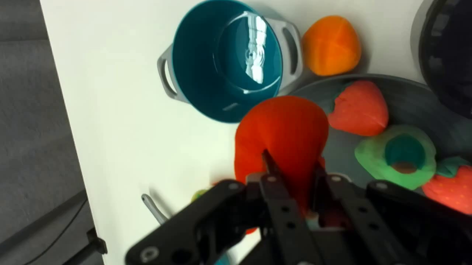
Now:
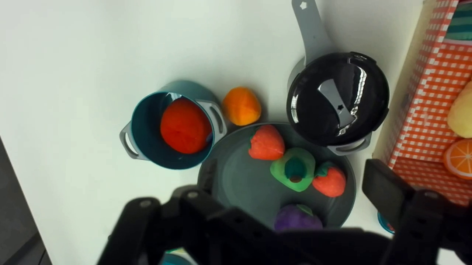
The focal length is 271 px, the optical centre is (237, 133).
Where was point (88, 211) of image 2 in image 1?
[126, 162]
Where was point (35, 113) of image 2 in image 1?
[86, 39]
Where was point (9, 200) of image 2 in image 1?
hidden
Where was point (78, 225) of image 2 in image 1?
[116, 175]
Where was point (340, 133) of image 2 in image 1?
out of view
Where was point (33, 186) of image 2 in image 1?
[79, 124]
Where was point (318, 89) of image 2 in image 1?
out of view
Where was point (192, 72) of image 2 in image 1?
out of view
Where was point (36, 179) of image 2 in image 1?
[82, 116]
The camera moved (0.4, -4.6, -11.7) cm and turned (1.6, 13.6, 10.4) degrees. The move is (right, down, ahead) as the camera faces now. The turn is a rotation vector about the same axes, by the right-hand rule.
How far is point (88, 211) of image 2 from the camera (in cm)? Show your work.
Same point in image 1: (126, 162)
Lens distortion: small
Without the rotation = (126, 162) rotated by (-1.6, -13.6, -10.4) degrees = (50, 203)
Parallax in x = 50 − 88 = -38 px
Pixels from centre = 50 − 237 = -187 px
Depth = (focal length × move right − pixels from centre × move ahead) / parallax = (271 × 0.4 − (-187) × (-11.7)) / (-38) = (108.4 − 2187.9) / (-38) = -2079.5 / (-38) = 54.7 cm
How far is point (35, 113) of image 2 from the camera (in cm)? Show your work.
Same point in image 1: (86, 39)
Lens distortion: small
Without the rotation = (86, 39) rotated by (-1.6, -13.6, -10.4) degrees = (-29, 70)
Parallax in x = -29 − 35 = -64 px
Pixels from centre = -29 − 237 = -266 px
Depth = (focal length × move right − pixels from centre × move ahead) / parallax = (271 × 0.4 − (-266) × (-11.7)) / (-64) = (108.4 − 3112.2) / (-64) = -3003.8 / (-64) = 46.9 cm
